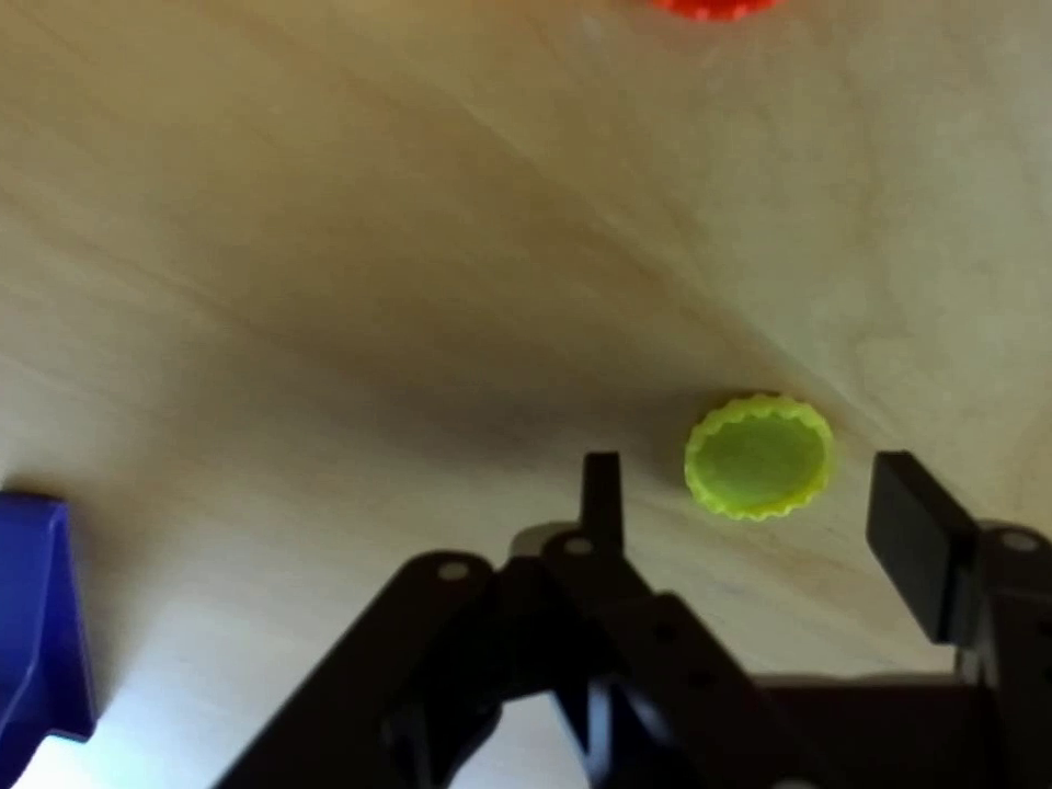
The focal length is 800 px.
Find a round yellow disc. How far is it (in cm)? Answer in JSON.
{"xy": [757, 458], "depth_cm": 17.0}
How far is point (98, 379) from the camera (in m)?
0.163
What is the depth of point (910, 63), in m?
0.126
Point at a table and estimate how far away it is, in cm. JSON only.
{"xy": [1049, 274], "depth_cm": 14.8}
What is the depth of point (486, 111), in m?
0.130
